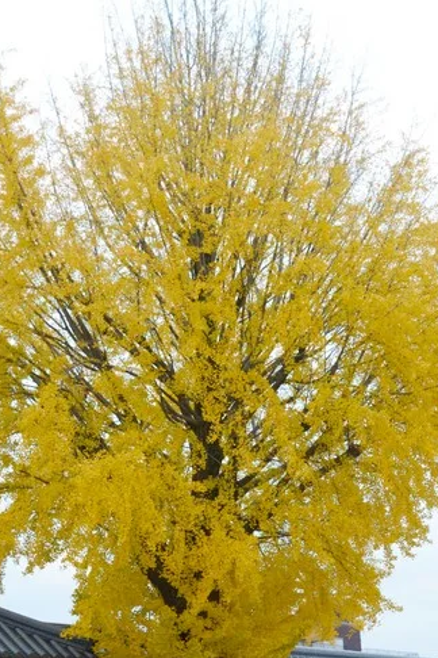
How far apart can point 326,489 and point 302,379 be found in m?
1.61

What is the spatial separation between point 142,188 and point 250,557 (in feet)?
18.4

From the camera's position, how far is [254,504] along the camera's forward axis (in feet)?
40.2

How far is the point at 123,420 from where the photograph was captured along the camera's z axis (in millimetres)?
12335

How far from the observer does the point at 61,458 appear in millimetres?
11102

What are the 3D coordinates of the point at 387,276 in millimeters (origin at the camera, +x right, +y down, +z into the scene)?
(2426, -744, 12697)

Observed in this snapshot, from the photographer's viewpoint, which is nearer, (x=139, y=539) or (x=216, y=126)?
(x=139, y=539)

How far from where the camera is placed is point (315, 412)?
11.6 metres

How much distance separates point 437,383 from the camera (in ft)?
38.6

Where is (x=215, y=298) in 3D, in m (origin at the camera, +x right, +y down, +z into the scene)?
(-0.05, -0.44, 12.83)

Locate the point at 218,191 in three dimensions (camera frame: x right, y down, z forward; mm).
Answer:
(-11, -2022, 13076)

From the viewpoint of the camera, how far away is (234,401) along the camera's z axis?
1246 centimetres

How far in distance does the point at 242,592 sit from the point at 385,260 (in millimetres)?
5138

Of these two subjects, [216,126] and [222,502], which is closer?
[222,502]

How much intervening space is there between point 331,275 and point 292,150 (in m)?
2.52

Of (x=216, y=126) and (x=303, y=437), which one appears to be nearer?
(x=303, y=437)

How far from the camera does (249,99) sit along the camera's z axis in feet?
49.8

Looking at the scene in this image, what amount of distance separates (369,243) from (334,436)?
11.9 ft

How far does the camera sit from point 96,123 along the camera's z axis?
14.4m

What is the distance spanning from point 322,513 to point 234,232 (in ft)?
13.5

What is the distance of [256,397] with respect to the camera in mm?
11841
